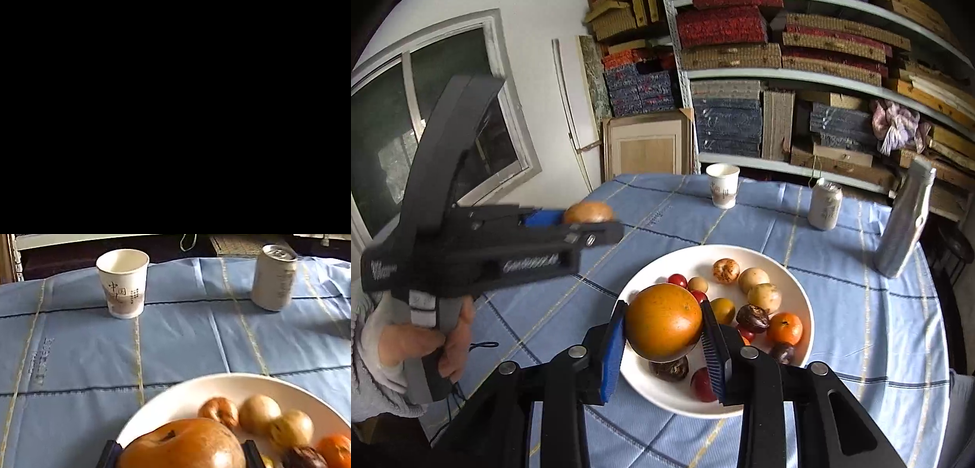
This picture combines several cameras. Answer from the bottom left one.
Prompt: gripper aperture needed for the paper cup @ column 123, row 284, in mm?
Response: Around 60 mm

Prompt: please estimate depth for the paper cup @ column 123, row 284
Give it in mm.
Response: Around 421 mm

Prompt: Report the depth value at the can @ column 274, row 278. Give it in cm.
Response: Around 45.3 cm

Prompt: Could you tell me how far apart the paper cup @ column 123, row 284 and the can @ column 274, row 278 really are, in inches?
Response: Around 8.5 in

